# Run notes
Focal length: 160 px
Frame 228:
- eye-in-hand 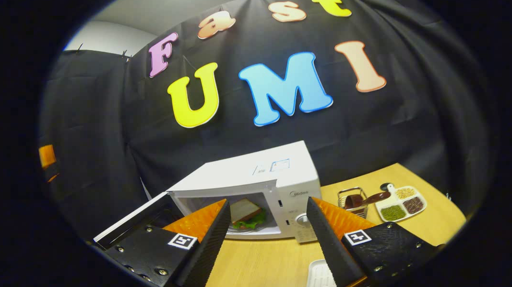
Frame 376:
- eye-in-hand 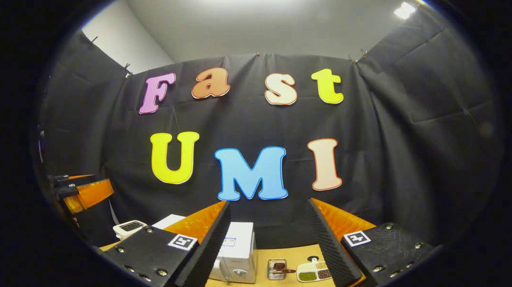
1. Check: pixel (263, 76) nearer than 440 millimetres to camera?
no
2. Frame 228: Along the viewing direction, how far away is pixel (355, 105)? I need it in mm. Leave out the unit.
479
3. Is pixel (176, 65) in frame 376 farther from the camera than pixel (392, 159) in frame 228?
yes
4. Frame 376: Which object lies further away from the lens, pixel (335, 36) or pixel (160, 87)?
pixel (335, 36)
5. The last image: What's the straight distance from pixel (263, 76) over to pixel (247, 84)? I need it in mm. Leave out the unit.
113
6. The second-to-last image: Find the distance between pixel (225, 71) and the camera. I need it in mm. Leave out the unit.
579
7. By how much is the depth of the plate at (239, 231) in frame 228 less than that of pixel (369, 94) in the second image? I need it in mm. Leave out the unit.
328
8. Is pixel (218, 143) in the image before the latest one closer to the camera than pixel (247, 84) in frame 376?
yes
